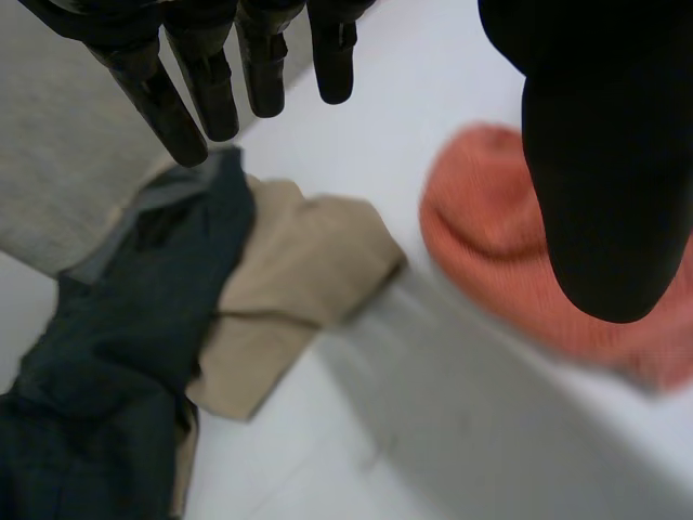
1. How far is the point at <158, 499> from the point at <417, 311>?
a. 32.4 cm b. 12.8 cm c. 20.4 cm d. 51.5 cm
c.
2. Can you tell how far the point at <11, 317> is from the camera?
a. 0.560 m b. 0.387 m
a.
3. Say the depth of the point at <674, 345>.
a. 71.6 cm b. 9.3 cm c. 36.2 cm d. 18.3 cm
d.
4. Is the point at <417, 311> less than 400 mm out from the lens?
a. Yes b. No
a.
